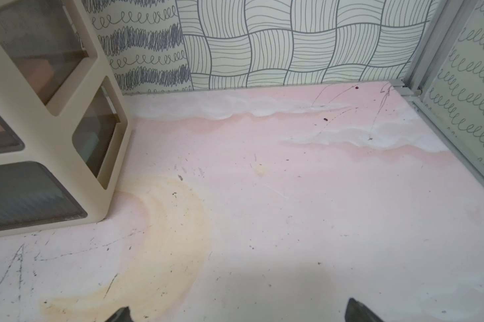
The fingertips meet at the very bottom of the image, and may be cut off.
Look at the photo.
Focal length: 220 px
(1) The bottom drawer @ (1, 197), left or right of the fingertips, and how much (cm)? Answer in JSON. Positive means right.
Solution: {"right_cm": -19}
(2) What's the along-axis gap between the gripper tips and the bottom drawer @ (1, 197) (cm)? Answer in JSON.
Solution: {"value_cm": 9}
